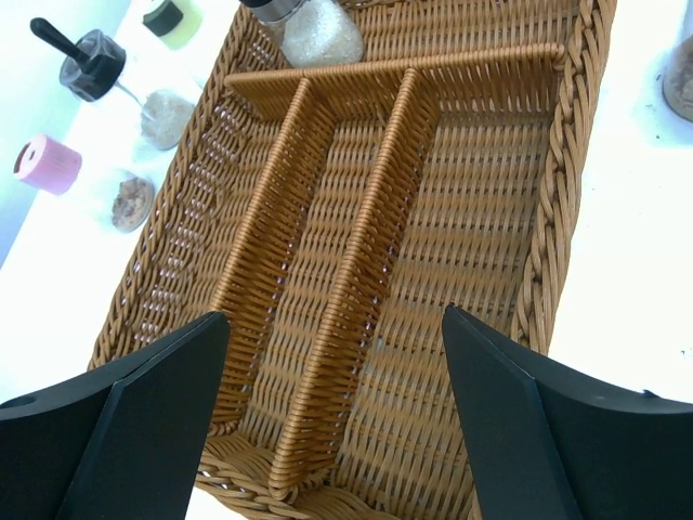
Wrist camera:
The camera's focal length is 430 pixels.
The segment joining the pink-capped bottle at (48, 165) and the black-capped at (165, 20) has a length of 15.9 cm.
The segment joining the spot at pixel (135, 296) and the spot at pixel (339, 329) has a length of 17.9 cm.
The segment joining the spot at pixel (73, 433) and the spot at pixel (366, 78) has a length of 27.0 cm.
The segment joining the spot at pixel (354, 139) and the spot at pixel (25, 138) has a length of 56.3 cm.
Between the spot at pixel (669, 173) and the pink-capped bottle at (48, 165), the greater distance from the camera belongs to the pink-capped bottle at (48, 165).
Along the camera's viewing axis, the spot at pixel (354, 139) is 32.9 cm out.
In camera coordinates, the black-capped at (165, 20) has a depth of 34.8 cm.
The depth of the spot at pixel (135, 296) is 32.1 cm.
